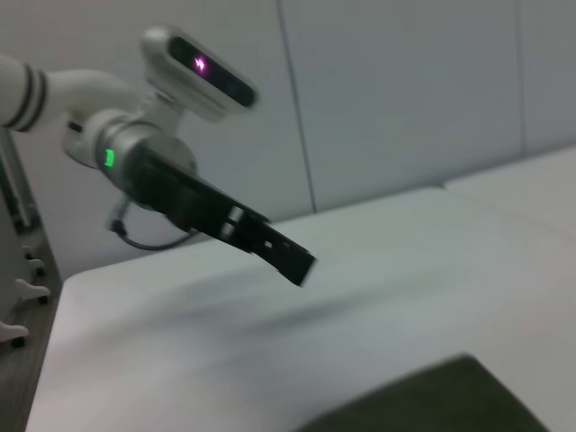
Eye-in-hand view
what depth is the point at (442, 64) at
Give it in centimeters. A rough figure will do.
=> 88
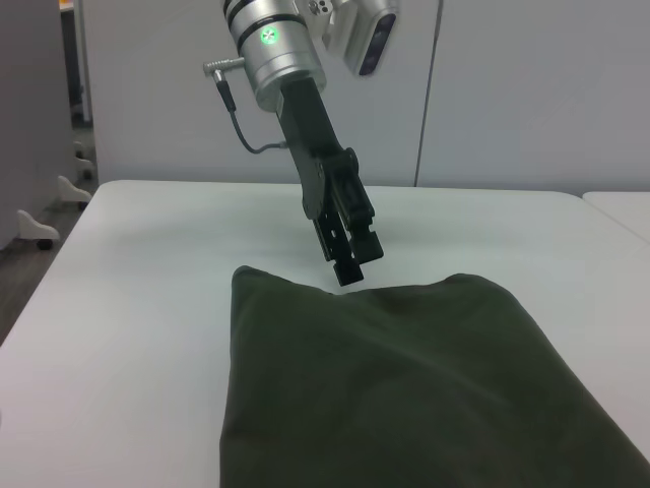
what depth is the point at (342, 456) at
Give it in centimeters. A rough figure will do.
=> 32
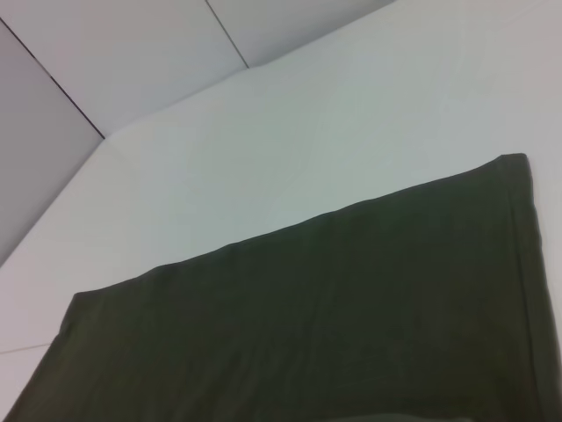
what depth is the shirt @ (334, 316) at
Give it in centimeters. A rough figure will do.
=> 40
